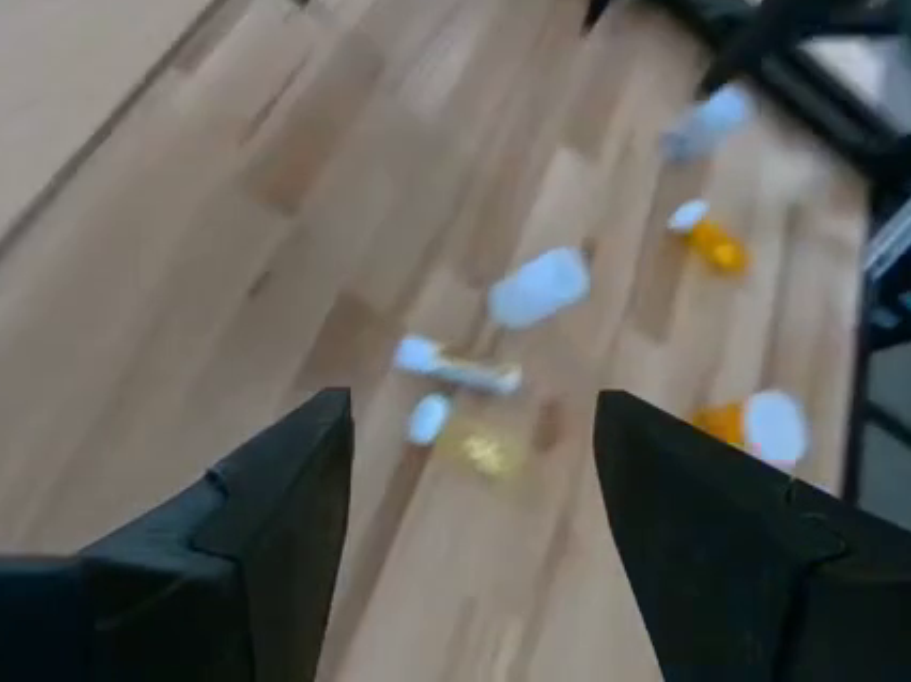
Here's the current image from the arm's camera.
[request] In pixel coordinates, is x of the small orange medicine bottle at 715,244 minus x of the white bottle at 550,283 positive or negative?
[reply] positive
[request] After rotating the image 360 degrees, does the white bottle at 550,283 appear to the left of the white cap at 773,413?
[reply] yes
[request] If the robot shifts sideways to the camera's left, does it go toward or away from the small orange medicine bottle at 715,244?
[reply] away from
